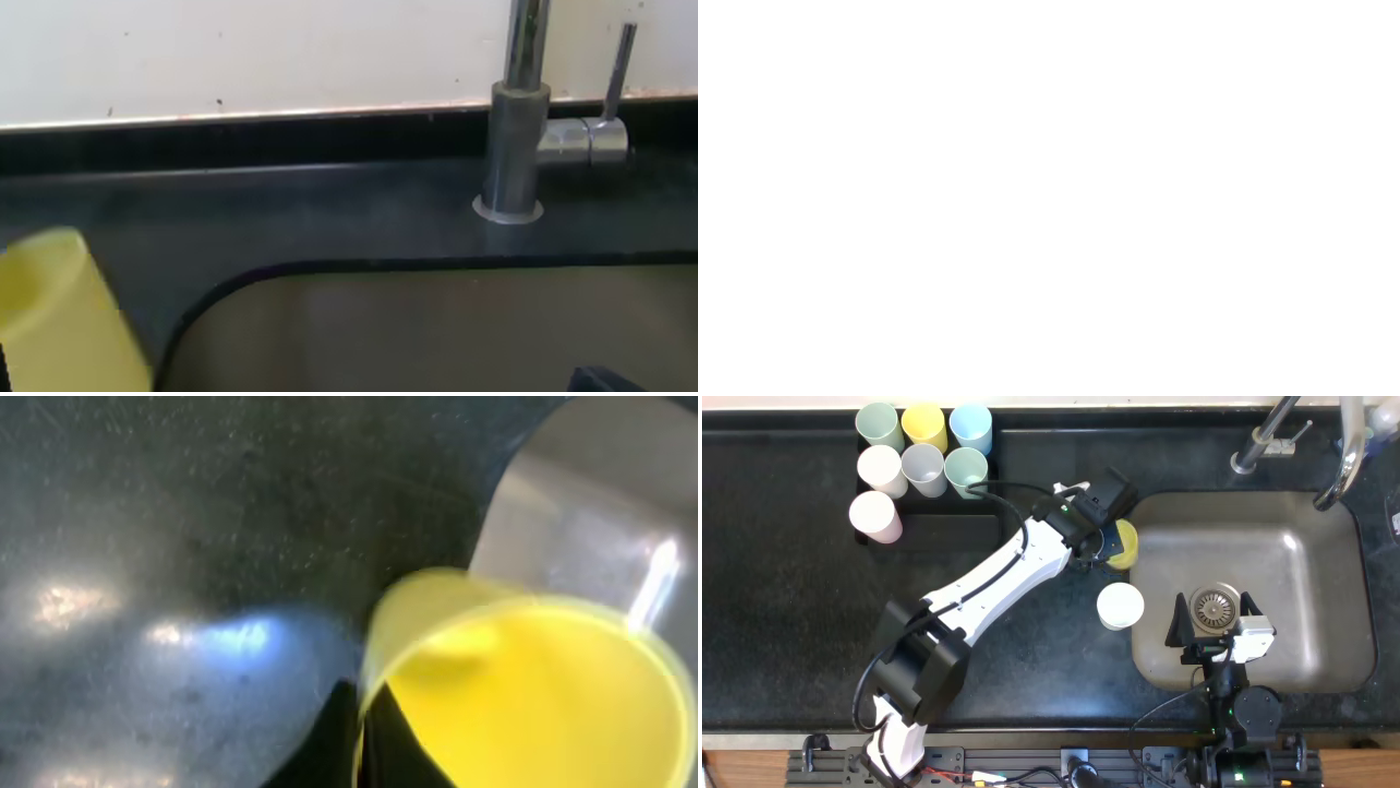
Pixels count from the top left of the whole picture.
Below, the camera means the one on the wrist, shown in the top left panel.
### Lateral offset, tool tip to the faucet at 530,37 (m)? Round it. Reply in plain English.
Best guess: 0.15 meters right.

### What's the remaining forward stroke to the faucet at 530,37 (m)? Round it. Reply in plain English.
That'd be 0.30 meters.

